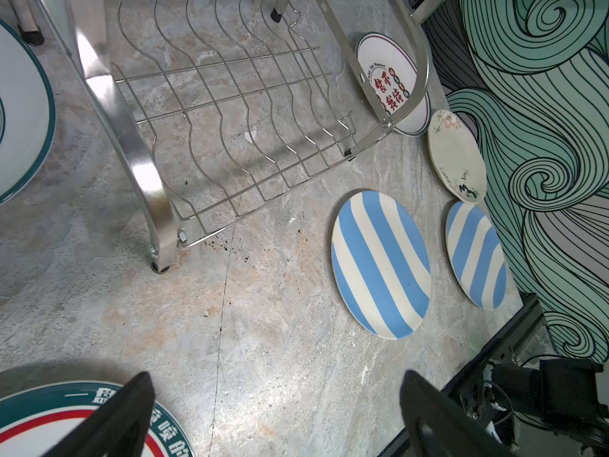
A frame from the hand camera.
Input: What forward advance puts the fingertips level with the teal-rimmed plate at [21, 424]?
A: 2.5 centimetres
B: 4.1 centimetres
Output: B: 4.1 centimetres
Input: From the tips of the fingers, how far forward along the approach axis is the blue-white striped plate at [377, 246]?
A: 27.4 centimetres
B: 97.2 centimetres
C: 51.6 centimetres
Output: A: 27.4 centimetres
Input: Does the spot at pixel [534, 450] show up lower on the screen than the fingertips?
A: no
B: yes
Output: B: yes
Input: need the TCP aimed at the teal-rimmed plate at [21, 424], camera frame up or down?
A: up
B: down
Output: B: down
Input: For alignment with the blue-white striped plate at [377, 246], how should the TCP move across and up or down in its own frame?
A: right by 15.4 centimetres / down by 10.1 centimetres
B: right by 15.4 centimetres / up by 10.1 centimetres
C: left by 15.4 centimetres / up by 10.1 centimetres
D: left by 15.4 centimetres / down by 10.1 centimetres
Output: A: right by 15.4 centimetres / down by 10.1 centimetres
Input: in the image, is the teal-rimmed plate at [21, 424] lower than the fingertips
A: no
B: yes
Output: B: yes
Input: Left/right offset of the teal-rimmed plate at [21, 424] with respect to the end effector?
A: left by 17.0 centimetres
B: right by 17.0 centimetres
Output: A: left by 17.0 centimetres
